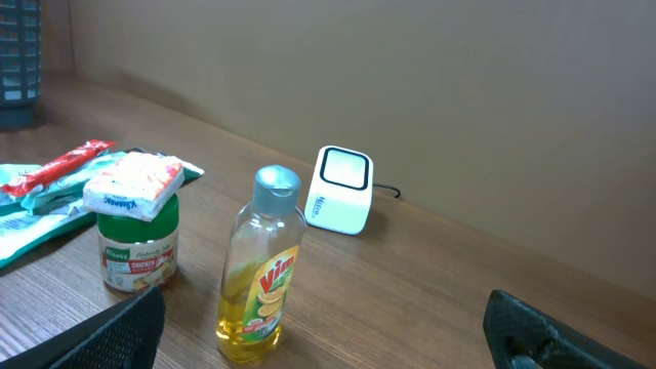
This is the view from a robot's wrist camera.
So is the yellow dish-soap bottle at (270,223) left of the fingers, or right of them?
left
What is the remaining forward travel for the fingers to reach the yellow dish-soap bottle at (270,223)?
12.2 cm
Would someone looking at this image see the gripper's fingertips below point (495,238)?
yes
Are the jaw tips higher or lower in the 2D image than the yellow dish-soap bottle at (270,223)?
lower
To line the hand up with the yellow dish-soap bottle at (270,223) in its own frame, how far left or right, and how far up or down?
left 3.8 cm, then down 4.7 cm
